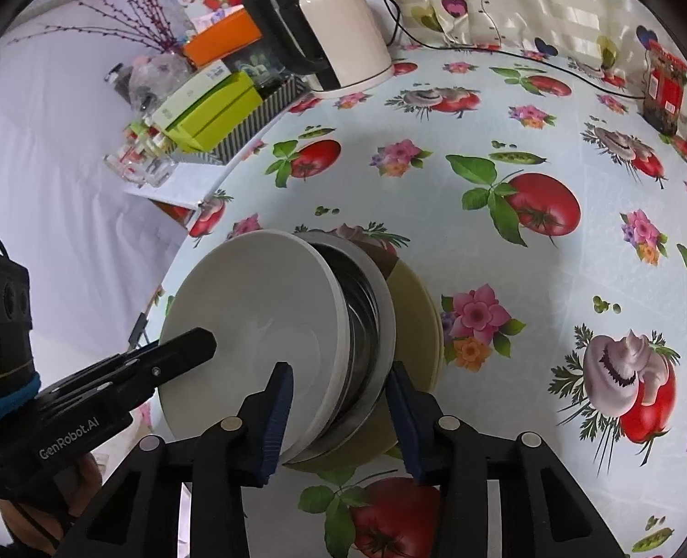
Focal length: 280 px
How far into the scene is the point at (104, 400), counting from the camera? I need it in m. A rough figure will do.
0.07 m
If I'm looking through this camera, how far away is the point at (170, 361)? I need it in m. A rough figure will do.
0.12 m
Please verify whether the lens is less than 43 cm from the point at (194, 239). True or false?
True
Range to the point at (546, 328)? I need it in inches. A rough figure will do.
6 in
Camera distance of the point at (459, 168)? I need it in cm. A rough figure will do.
22 cm
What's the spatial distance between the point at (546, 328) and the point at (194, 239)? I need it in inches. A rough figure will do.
15 in
